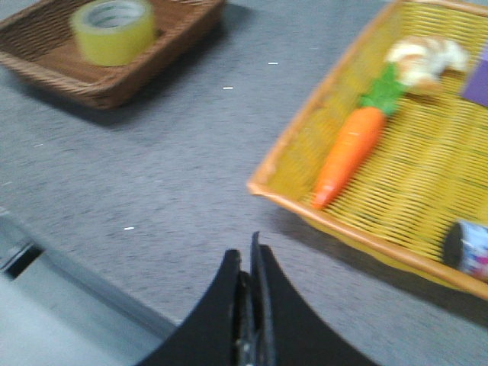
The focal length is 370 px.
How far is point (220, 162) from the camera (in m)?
0.428
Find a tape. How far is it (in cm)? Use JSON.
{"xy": [112, 30], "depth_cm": 50.0}
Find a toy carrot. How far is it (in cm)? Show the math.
Location: (360, 133)
Opposite edges: (341, 128), (373, 147)
Size in the image = √((373 − 341)² + (147 − 128)²) = 37 px
Actual size ≈ 3.9 cm
Distance = focal length × actual size / size in the image = 370 × 3.9 / 37 = 39.0 cm
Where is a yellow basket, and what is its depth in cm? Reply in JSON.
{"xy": [422, 181], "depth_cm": 38.6}
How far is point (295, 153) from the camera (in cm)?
36.0
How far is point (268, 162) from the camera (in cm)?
33.5
